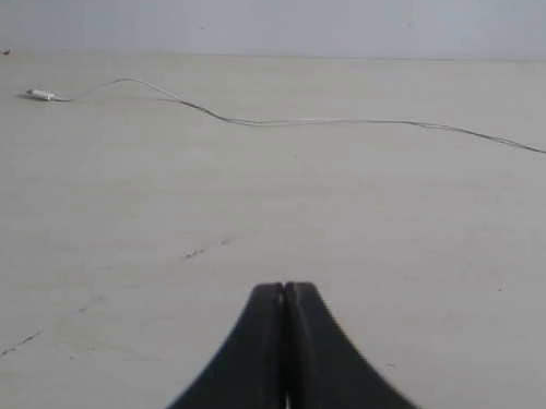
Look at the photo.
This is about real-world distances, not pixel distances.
If I drew a straight line from the point at (366, 367) to the point at (101, 374), how long would it be?
approximately 0.257 m
What's the distance to the point at (260, 325) from the camera position?
approximately 0.096 m
Tell me how far into the scene the point at (73, 81) sits, measured from the camera.
approximately 0.594 m
If you measured from the camera, would the point at (101, 374) or the point at (38, 108) be closer?
the point at (101, 374)
